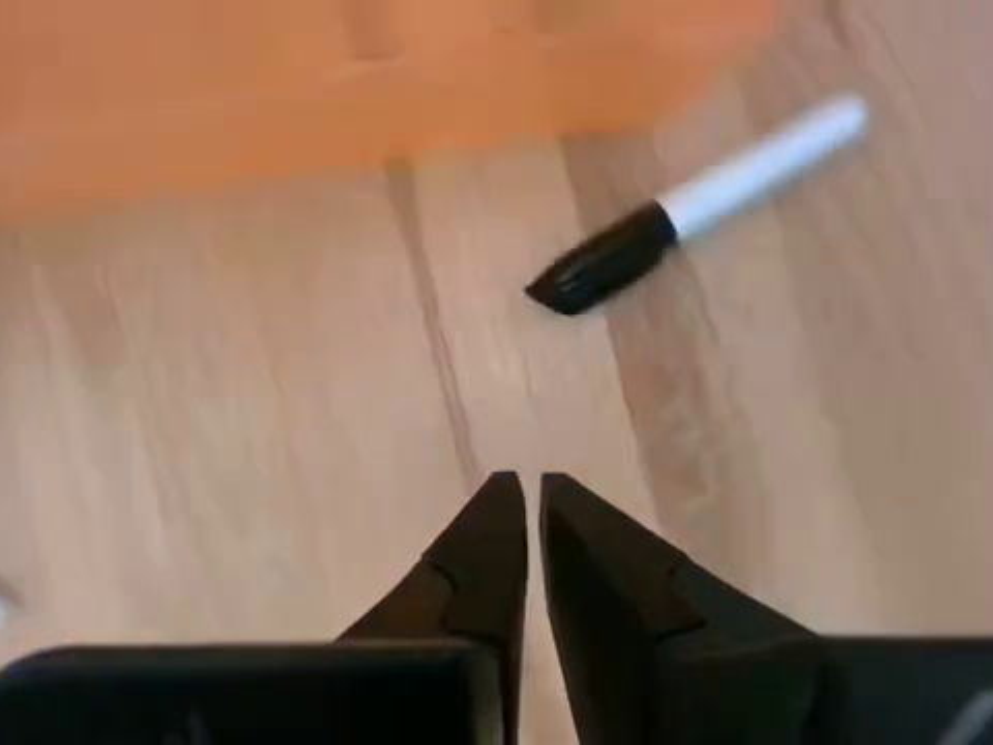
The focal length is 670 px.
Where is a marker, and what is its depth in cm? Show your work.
Pixel: (617, 255)
Endpoints: (542, 303), (865, 104)
Apparent span = √((865 - 542)² + (303 - 104)²) = 379 px
True span ≈ 9.0 cm
Depth = focal length × true span / apparent span = 670 × 9.0 / 379 = 15.9 cm
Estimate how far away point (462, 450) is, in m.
0.182
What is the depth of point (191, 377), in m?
0.196
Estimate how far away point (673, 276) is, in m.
0.170
